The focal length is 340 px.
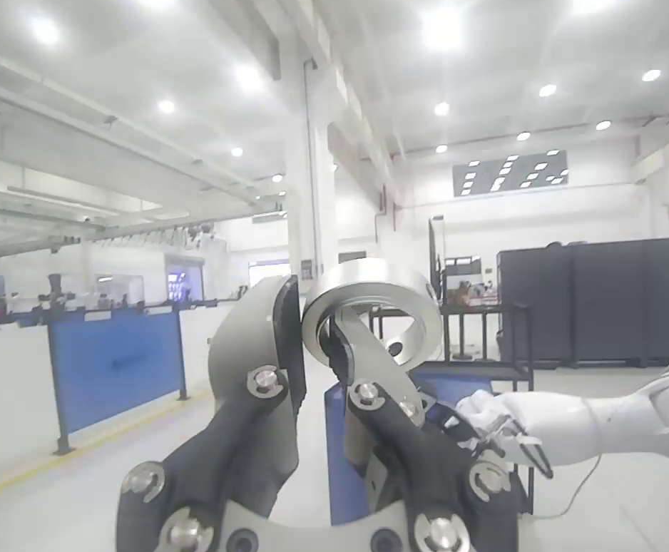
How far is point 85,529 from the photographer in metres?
1.639

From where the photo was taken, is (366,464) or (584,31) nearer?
(366,464)

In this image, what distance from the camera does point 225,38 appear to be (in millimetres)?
4310

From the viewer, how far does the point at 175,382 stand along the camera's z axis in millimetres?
3795

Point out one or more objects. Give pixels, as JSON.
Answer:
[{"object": "ring", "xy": [376, 274]}]

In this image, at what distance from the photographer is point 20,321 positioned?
8.268ft

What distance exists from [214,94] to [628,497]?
19.904 ft

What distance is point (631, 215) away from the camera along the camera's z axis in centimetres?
616.8

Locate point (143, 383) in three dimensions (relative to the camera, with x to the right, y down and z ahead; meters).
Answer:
(-2.040, 1.138, 3.428)

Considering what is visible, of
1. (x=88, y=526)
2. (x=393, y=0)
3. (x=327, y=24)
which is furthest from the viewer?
(x=327, y=24)

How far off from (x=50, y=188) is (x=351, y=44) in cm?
500.6

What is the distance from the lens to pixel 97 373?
9.795 feet

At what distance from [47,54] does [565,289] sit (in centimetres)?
691.0

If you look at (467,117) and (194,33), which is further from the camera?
(467,117)

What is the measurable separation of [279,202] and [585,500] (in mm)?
6342

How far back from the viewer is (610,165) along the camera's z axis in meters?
6.304

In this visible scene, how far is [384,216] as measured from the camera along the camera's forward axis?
759.2 cm

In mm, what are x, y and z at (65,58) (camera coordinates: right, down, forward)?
(-3062, -2499, 3769)
